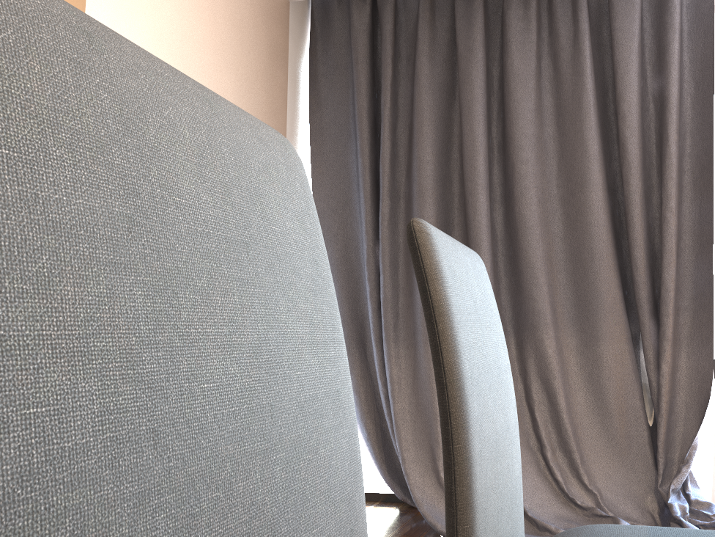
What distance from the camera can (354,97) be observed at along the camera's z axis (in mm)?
3349

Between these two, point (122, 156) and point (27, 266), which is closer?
point (27, 266)

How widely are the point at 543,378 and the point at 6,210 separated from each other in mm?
2867

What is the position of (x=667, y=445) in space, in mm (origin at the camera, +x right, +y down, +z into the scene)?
(1372, 788, 2747)

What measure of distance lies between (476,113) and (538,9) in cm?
65

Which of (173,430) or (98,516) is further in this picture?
(173,430)

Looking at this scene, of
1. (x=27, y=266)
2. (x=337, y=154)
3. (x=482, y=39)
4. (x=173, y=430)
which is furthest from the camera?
(x=337, y=154)

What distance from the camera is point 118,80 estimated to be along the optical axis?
33 cm

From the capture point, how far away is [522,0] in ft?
10.3

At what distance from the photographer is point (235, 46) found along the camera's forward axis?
274 centimetres

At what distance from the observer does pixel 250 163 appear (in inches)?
17.1

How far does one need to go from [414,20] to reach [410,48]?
152 millimetres

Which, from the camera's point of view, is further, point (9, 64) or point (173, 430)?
point (173, 430)

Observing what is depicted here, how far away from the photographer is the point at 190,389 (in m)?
0.32

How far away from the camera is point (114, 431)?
10.7 inches

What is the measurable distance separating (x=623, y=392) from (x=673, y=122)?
1261 mm

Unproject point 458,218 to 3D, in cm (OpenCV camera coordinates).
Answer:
(50, -25, 316)

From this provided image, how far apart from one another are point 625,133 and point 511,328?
41.9 inches

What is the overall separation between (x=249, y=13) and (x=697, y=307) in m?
2.39

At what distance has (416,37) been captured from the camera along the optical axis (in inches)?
129

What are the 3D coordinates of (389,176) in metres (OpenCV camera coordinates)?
(0.16, -0.46, 3.22)

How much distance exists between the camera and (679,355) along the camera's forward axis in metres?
2.82

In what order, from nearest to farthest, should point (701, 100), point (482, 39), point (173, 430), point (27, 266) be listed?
point (27, 266)
point (173, 430)
point (701, 100)
point (482, 39)
